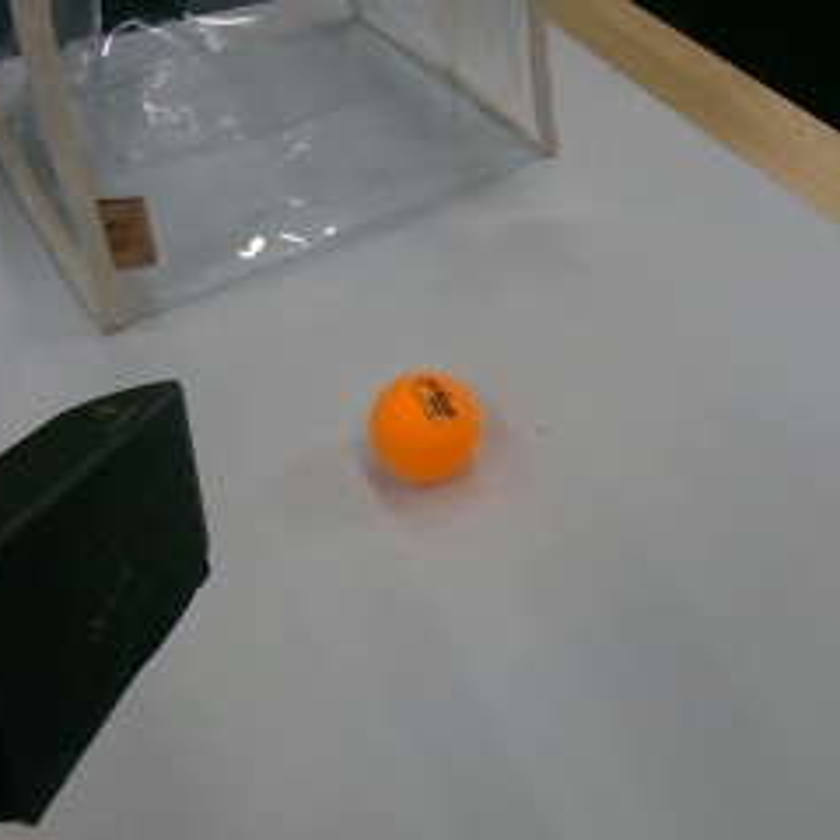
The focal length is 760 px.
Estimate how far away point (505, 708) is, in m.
0.237
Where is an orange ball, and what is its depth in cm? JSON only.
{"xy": [425, 414], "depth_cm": 26.2}
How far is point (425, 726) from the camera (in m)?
0.233
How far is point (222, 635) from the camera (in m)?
0.249
